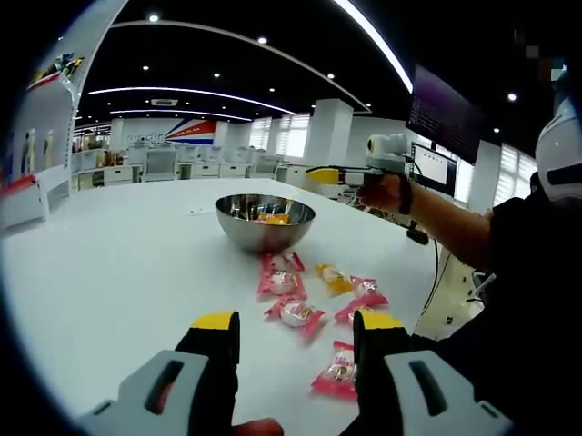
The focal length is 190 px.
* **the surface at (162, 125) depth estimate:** 212.6 in
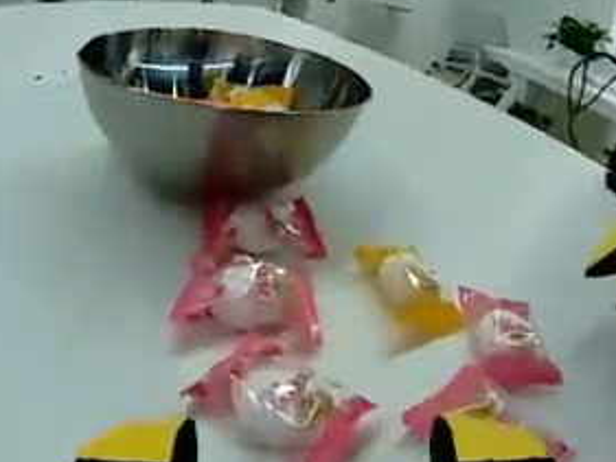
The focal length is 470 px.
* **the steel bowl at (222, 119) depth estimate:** 8.6 in
